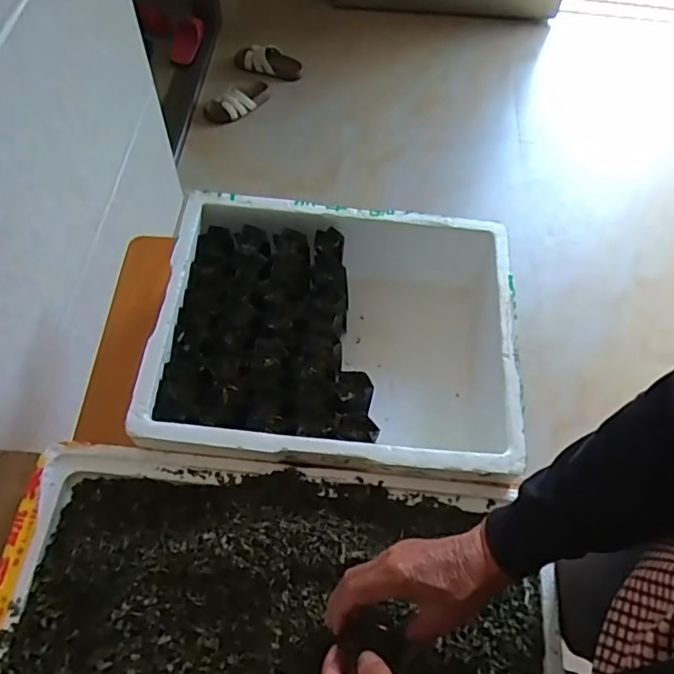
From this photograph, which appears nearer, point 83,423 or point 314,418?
point 314,418

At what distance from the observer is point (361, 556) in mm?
580

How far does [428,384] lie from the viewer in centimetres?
81.4

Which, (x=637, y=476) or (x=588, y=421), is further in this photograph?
(x=588, y=421)

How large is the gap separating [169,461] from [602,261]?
1.42 meters

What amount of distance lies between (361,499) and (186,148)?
1.35 meters

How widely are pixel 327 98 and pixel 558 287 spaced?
0.94m

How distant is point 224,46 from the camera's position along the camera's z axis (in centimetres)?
179.8

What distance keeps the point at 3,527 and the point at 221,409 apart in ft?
0.97

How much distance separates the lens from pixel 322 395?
66.9 centimetres

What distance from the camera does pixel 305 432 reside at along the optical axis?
646 millimetres

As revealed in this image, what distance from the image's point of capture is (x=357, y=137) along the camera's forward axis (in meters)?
1.77

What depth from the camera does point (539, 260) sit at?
1.58m

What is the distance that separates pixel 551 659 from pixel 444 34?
195.6 centimetres

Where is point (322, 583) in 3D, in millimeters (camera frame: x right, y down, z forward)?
(-15, 253, 564)

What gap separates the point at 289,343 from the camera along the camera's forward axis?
0.70m

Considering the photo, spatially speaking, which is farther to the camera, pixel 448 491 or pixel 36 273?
pixel 36 273

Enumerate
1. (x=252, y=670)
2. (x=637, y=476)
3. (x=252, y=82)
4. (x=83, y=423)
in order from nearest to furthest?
1. (x=637, y=476)
2. (x=252, y=670)
3. (x=83, y=423)
4. (x=252, y=82)

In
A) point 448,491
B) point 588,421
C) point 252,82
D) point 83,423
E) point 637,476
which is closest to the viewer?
point 637,476

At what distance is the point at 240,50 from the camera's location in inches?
69.58

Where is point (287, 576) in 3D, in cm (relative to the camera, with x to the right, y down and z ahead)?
(-5.0, 24.4, 55.9)

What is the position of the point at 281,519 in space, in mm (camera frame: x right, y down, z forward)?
(-62, 202, 607)

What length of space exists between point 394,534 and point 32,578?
0.40 metres
